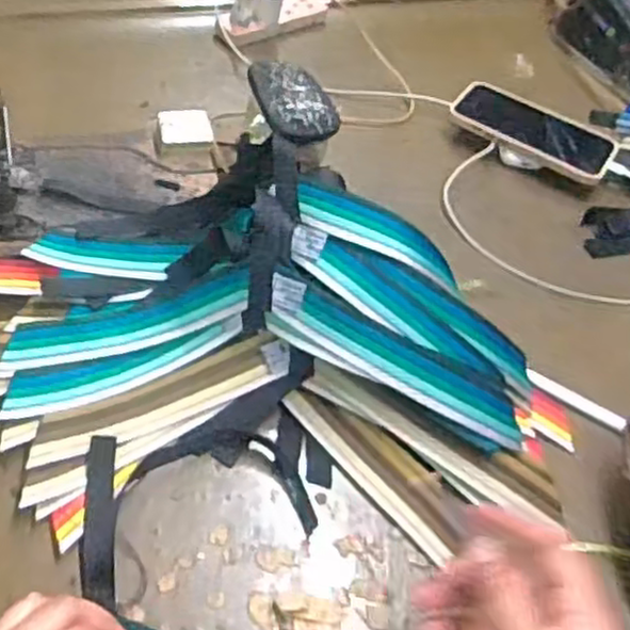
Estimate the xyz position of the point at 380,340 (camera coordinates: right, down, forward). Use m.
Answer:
(0.040, 0.013, 0.532)

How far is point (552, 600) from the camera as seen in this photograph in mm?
402

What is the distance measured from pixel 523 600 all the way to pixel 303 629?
5.26 inches

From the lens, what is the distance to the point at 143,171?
63.6cm

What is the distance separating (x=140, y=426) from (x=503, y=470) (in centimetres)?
23.9

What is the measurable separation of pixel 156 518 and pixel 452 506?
18.8 centimetres

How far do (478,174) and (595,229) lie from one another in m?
0.111

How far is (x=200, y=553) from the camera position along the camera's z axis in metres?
0.478

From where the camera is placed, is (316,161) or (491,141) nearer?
(316,161)

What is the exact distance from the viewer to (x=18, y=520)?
46.3cm

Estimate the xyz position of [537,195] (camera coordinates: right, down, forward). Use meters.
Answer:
(0.211, -0.123, 0.763)

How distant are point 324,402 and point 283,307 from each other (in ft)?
0.277

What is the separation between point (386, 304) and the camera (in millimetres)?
539

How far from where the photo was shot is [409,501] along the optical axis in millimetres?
527

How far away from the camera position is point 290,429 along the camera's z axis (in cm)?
53.8

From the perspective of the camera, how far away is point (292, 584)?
47.8 cm

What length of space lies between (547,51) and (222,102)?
0.458m

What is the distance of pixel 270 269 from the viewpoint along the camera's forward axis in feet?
1.629

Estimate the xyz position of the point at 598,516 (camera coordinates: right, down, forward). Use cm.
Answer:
(17.5, 12.1, 55.9)
